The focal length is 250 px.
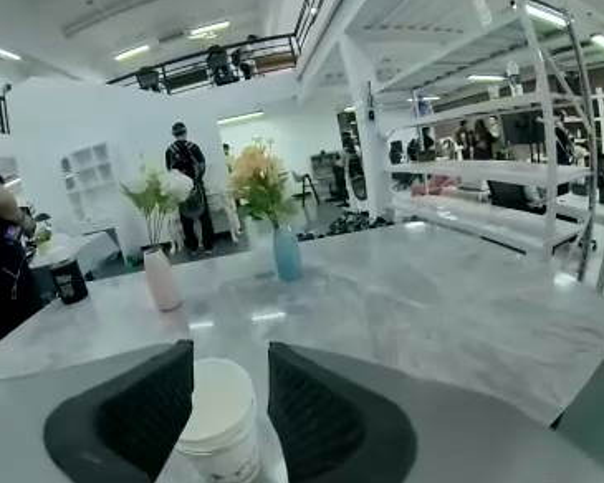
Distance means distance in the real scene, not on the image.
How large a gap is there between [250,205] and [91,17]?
22.109 feet

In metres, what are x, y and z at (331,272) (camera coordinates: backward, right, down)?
(-0.573, 0.067, 0.068)

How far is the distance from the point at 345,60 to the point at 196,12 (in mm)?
3925

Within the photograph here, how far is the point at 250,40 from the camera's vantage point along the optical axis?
13.452 ft

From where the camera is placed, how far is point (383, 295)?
45.7 centimetres

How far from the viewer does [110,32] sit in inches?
128.22

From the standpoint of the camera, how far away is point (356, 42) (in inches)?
102.64

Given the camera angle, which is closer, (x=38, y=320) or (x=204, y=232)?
(x=38, y=320)

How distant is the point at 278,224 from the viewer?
0.527 meters

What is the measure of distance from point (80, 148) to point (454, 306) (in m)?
4.346

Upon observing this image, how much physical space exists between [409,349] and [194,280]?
1.651ft

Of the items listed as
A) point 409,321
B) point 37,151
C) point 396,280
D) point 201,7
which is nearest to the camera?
point 409,321

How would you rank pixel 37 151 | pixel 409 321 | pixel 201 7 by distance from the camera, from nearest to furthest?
1. pixel 409 321
2. pixel 37 151
3. pixel 201 7

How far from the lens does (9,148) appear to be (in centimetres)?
216.0

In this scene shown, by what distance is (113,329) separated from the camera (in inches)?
15.40

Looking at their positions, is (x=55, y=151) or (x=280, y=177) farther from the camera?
(x=55, y=151)

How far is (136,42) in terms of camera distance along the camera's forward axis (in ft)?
11.918

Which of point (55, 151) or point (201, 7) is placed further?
point (201, 7)

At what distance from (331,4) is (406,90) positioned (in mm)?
1317

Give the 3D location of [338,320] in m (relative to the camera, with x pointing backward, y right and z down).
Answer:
(-0.405, 0.060, 0.125)

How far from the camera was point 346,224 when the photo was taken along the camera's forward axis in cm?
294.4

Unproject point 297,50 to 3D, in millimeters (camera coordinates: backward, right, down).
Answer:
(-4382, 107, -3876)

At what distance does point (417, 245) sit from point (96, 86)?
14.547ft
